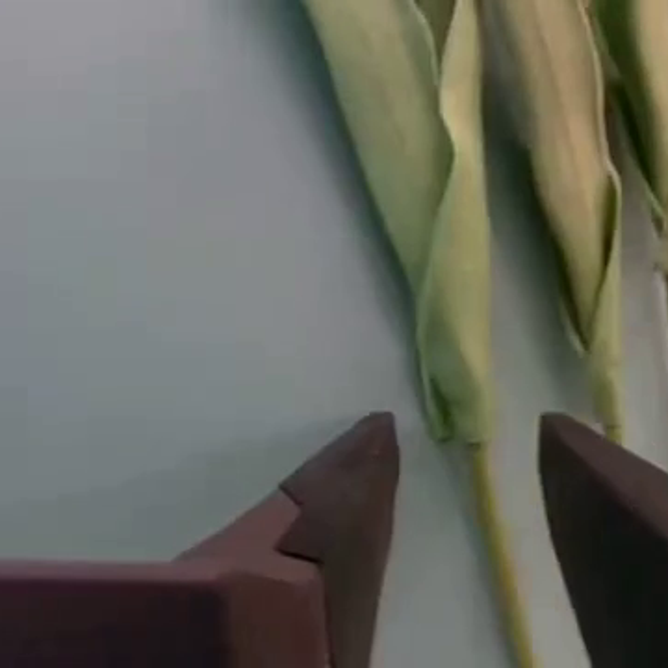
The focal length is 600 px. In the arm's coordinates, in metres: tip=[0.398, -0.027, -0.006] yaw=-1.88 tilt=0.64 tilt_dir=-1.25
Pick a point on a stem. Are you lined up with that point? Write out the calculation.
Stem: at (481, 474)
Going straight down, the gripper lands at: (473, 443)
Error right in the picture ≈ 0.002 m
Error up in the picture ≈ -0.006 m
Picture right, in the arm's axes = (cos(yaw), sin(yaw)) = (cos(-1.88), sin(-1.88)) = (-0.304, -0.953)
Picture up, in the arm's axes = (-sin(yaw), cos(yaw)) = (0.953, -0.304)
Move = error right · picture right + error up · picture up = 0.002 · (-0.304, -0.953) + (-0.006) · (0.953, -0.304) = (-0.006, 0.000) m
New position = tip + move = (0.398, -0.027) + (-0.006, 0.000) = (0.392, -0.027) m
Length of the move = √((-0.006)² + 0.000²) = 0.006 m
Lined up (within 0.02 m)? 0.006 < 0.02, so yes
